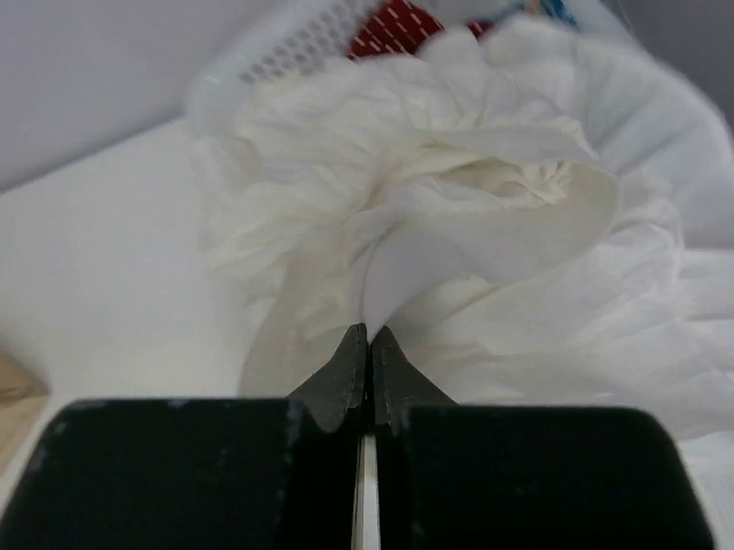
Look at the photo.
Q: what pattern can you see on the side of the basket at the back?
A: rows of small holes
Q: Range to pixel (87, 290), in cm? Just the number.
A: 44.3
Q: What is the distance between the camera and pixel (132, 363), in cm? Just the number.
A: 42.4
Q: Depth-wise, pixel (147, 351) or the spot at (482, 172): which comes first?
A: spot at (482, 172)
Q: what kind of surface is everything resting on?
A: a plain, light-coloured flat surface
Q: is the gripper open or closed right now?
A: it's closed, pinching a bit of fabric.
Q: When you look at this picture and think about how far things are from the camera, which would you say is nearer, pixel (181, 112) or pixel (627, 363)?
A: pixel (627, 363)
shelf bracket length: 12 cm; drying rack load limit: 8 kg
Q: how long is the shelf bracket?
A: the shelf bracket is 12 cm long.
